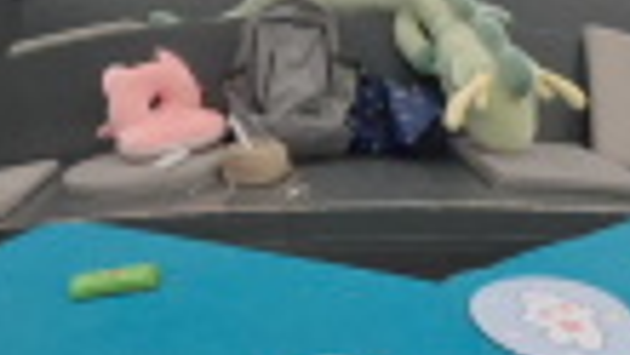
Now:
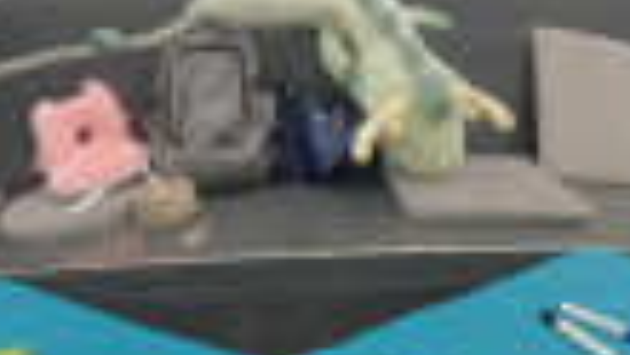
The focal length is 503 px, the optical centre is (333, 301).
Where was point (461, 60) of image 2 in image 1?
[529, 47]
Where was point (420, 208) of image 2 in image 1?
[508, 174]
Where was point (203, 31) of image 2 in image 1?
[287, 5]
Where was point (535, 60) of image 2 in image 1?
[587, 55]
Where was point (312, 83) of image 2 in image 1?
[385, 64]
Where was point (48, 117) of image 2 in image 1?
[120, 81]
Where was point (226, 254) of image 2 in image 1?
[335, 202]
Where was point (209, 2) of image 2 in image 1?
out of view
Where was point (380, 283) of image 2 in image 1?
[483, 237]
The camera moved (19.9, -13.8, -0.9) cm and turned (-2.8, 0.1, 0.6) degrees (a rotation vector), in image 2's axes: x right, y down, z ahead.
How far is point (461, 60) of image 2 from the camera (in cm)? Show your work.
Same point in image 1: (529, 47)
Lens distortion: too large to triangulate
Estimated depth ≈ 128.8 cm
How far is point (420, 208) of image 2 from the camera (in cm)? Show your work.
Same point in image 1: (508, 174)
Lens distortion: too large to triangulate
Estimated depth ≈ 102.2 cm
